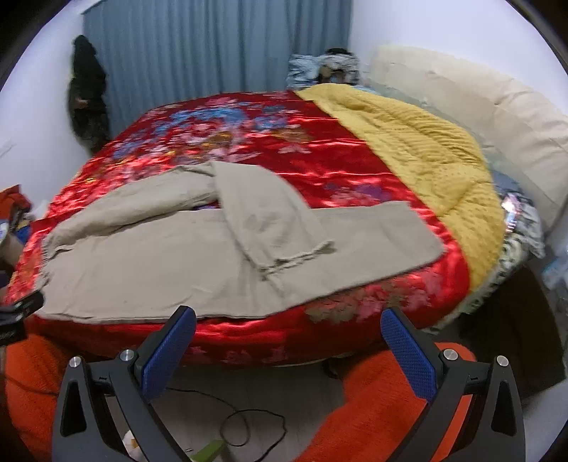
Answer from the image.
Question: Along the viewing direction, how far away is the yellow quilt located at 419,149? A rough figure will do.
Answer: 59 centimeters

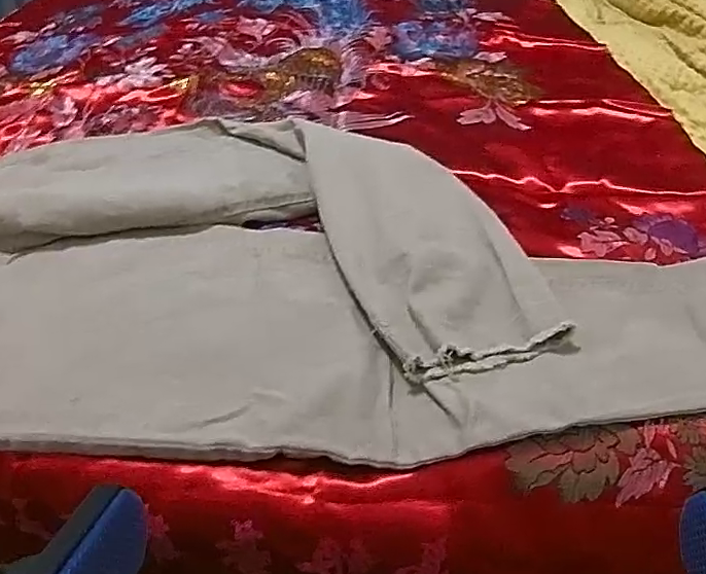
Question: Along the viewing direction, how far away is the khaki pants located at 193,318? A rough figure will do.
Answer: 45 centimeters

